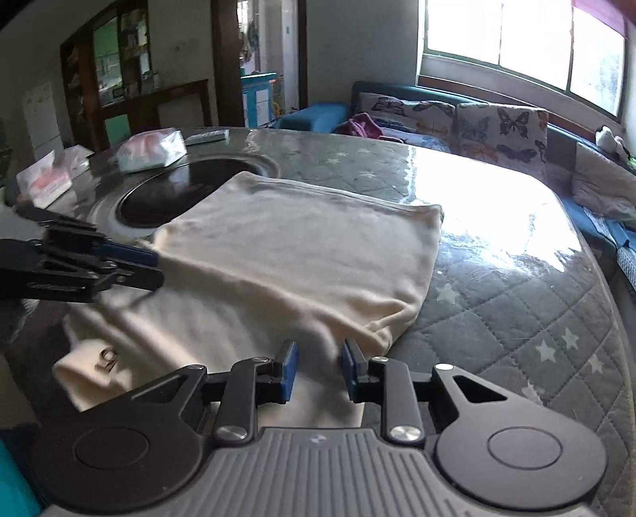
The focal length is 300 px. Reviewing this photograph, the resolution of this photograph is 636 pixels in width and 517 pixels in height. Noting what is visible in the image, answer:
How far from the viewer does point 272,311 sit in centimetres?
20.5

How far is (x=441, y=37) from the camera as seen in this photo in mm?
1770

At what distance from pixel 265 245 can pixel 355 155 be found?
0.32m

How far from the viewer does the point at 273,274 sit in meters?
0.25

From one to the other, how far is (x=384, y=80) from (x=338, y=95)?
0.35 metres

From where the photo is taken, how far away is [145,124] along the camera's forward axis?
2.37m

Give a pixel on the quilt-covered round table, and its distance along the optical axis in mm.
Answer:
(517, 318), 217 mm

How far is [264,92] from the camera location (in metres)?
2.99

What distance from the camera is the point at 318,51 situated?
5.393 feet

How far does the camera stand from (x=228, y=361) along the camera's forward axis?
7.15 inches

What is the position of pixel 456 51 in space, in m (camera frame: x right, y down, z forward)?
(1.180, -1.939, 1.799)

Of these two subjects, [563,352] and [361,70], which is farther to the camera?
[361,70]

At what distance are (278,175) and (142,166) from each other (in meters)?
0.29

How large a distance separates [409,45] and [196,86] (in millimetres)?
1716

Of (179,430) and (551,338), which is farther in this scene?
(551,338)

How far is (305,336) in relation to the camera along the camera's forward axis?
7.24 inches

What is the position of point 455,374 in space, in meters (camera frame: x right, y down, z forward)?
(0.042, 0.031, 0.082)
